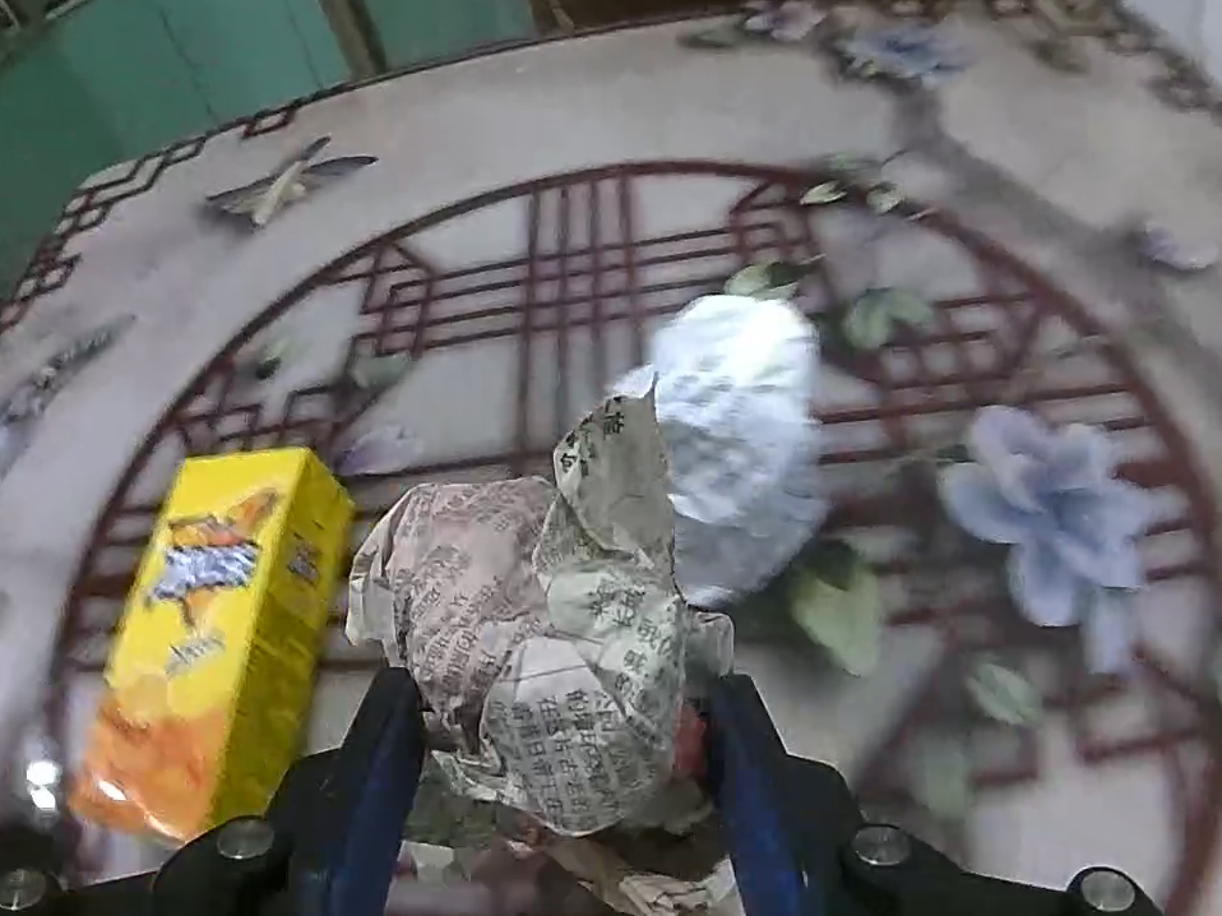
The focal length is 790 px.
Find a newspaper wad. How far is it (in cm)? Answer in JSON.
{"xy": [535, 614], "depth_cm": 10.5}
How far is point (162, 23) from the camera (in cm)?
200.5
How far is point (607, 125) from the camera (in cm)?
39.7
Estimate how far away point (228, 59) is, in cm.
215.8
